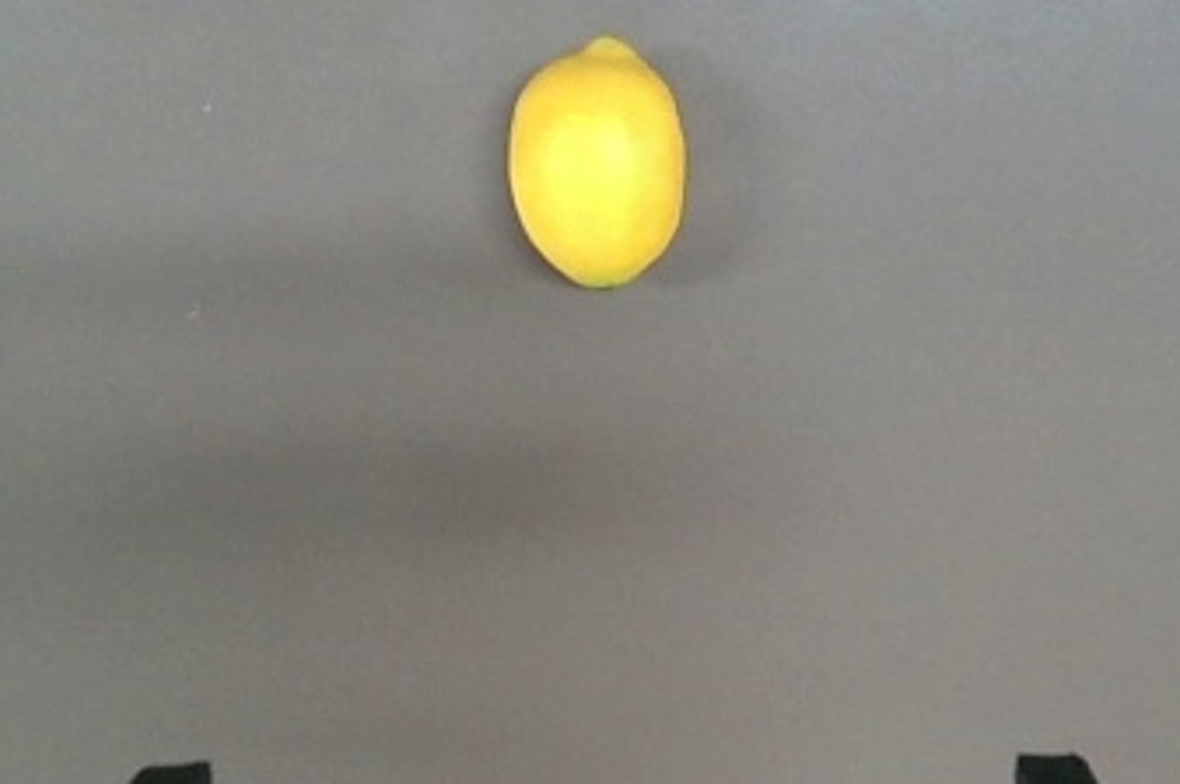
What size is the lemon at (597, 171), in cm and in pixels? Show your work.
True size ≈ 9.0 cm
Edge pixels: (597, 40), (597, 285)
Apparent size = 285 − 40 = 245 px
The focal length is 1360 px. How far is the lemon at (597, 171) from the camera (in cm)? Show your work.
Depth = focal length × true size ÷ apparent size = 1360 × 9.0 ÷ 245 = 50.0 cm
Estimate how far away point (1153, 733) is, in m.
0.573
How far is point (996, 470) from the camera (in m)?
0.555
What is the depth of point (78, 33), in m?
0.530
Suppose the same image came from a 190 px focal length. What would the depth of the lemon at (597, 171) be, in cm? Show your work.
Depth = focal length × true size ÷ apparent size = 190 × 9.0 ÷ 245 = 7.0 cm
